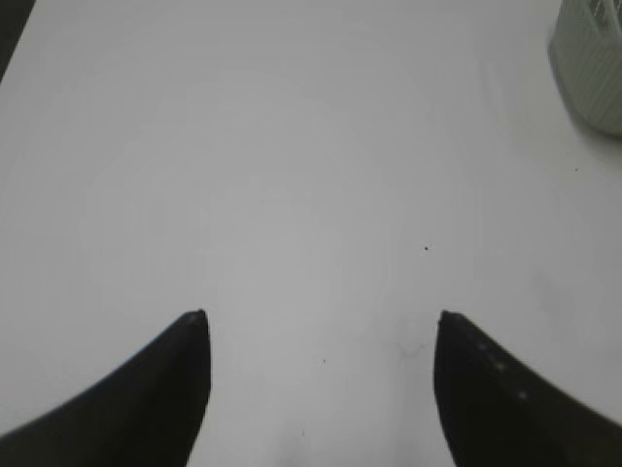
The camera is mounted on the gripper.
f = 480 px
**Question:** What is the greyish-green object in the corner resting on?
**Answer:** A plain white surface

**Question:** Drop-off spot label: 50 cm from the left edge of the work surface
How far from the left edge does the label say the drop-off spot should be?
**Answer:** The label says the drop-off spot should be 50 cm from the left edge.

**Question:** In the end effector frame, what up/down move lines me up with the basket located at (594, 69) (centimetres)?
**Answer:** up by 5.1

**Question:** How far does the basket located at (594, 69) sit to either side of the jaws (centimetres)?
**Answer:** right by 21.0

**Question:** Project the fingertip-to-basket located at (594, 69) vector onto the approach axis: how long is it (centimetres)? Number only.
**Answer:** 28.5

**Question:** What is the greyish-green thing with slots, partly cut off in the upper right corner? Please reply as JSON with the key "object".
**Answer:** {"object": "basket"}

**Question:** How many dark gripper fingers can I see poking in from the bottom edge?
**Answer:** Two fingers

